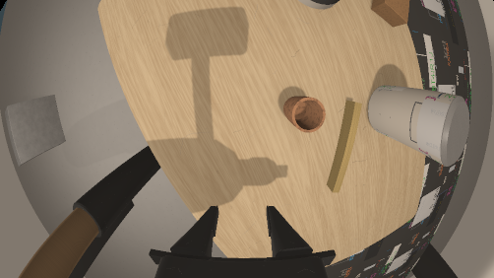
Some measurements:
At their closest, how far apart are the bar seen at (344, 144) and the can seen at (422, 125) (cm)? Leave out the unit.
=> 2.3
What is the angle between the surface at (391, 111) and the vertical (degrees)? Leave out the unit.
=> 0
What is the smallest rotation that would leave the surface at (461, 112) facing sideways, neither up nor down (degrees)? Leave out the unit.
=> 90
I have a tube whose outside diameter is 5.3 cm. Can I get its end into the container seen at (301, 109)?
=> No.
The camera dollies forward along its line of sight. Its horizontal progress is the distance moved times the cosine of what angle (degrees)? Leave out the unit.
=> 74
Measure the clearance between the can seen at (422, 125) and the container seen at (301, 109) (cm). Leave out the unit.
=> 8.2
